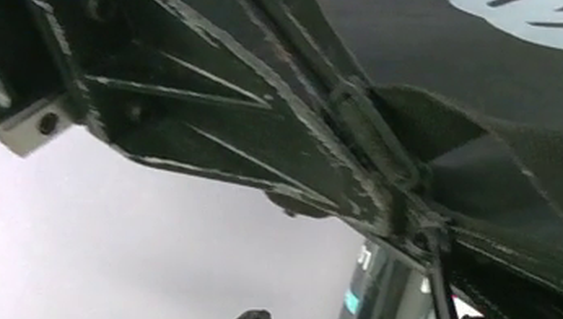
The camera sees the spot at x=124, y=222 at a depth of 649mm.
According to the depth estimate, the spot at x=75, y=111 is 190mm from the camera.
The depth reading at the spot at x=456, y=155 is 158mm.
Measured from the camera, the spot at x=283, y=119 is 161mm away.
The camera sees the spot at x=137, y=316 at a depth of 681mm.
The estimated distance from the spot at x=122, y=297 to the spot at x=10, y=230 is 112mm.
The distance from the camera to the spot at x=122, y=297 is 672mm.
